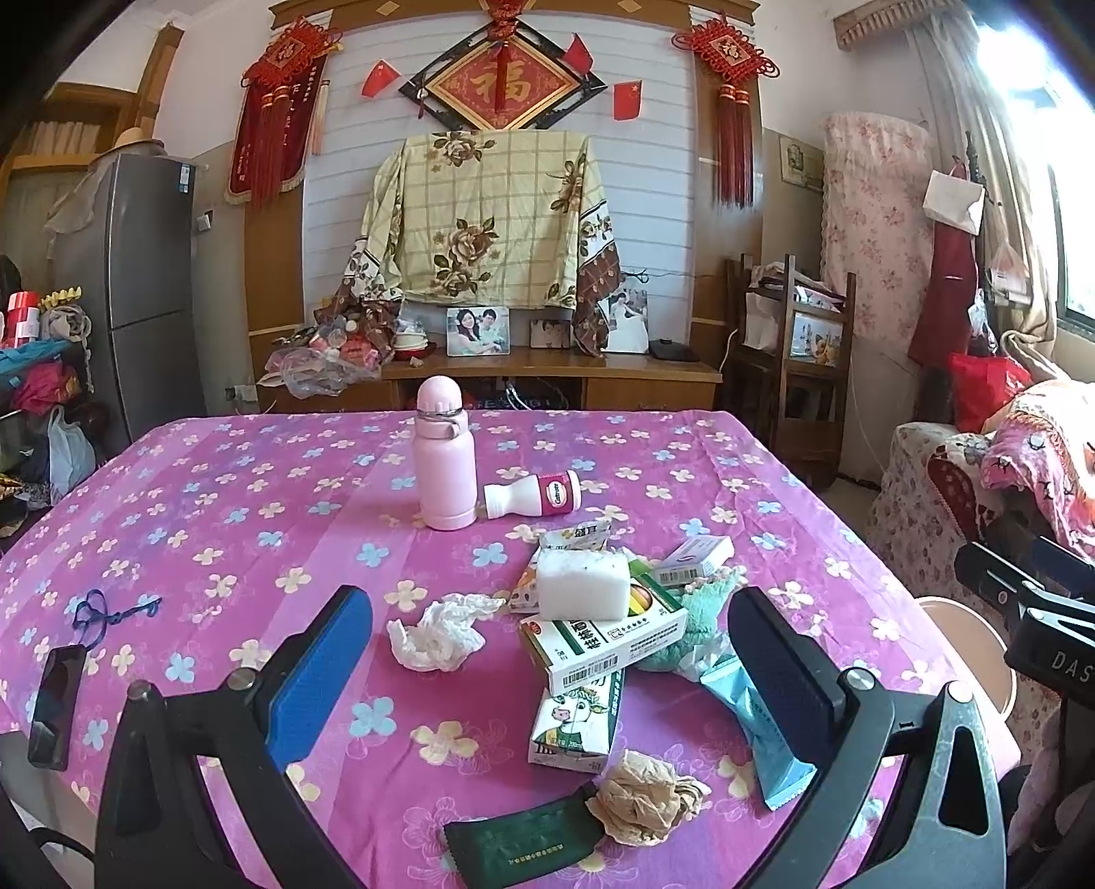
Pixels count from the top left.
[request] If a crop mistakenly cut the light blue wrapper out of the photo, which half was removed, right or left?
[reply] right
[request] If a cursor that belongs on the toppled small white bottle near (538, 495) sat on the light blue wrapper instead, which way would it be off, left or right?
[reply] right
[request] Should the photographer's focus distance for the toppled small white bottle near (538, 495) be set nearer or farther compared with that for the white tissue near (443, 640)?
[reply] farther
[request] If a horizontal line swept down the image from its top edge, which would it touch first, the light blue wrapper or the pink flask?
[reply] the pink flask
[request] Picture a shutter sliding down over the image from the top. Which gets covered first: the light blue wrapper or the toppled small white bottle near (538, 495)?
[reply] the toppled small white bottle
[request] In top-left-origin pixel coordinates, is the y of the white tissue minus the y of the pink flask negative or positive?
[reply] positive
